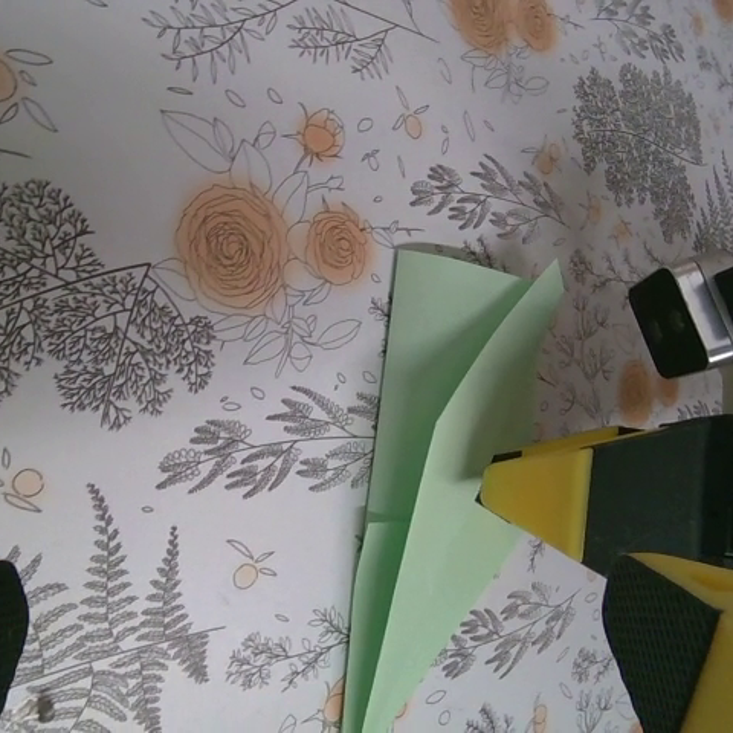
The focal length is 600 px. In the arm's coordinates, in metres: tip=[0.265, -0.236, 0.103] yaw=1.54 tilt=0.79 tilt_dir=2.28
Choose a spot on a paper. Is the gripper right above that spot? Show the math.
Paper: at (442, 460)
Going straight down, the gripper lands at: (120, 505)
Error right in the image ≈ 0.116 m
Error up in the image ≈ 0.005 m
Image right, in the arm's axes = (cos(yaw), sin(yaw)) = (cos(1.54), sin(1.54)) = (0.031, 1.000)
Image up, in the arm's axes = (-sin(yaw), cos(yaw)) = (-1.000, 0.031)
Move = error right × image right + error up × image up = 0.116 × (0.031, 1.000) + 0.005 × (-1.000, 0.031) = (-0.001, 0.116) m
Goal = tip + move = (0.265, -0.236) + (-0.001, 0.116) = (0.264, -0.120) m
Length of the move = √((-0.001)² + 0.116²) = 0.116 m
Lined up (within 0.02 m)? 0.116 ≥ 0.02, so no
